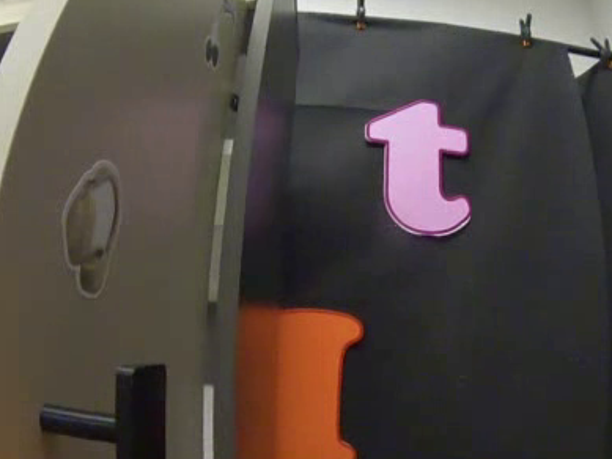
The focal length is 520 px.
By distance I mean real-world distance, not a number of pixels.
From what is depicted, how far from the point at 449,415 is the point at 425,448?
0.251 ft

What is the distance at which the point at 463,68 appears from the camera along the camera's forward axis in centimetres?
101.4

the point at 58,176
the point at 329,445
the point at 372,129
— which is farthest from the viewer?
the point at 372,129

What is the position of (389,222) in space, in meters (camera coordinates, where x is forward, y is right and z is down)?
(0.882, 0.148, -0.015)

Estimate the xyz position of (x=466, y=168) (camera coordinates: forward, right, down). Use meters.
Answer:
(0.927, 0.307, -0.135)

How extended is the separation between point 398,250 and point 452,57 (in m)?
0.53

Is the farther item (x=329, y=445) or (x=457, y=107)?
(x=457, y=107)

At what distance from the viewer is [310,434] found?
75.2 centimetres

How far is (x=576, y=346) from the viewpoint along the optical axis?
0.82 m

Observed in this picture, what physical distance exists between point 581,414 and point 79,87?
3.171 ft

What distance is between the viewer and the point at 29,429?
0.399ft

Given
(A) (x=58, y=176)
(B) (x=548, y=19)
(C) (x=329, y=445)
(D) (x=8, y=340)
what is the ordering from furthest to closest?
(B) (x=548, y=19)
(C) (x=329, y=445)
(A) (x=58, y=176)
(D) (x=8, y=340)

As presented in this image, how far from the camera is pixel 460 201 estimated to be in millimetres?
899

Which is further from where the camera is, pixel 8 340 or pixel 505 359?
pixel 505 359

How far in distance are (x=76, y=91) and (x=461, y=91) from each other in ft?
3.18

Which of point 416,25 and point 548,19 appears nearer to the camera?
point 416,25

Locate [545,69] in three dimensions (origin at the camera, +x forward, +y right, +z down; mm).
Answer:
(1041, 557, -438)

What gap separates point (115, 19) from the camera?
0.18 metres

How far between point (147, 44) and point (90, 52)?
6.8 centimetres

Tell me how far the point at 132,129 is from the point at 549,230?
87.0 centimetres

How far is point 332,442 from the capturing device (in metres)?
0.75

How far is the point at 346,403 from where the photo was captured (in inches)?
30.81

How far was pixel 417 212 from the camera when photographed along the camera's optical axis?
889 millimetres
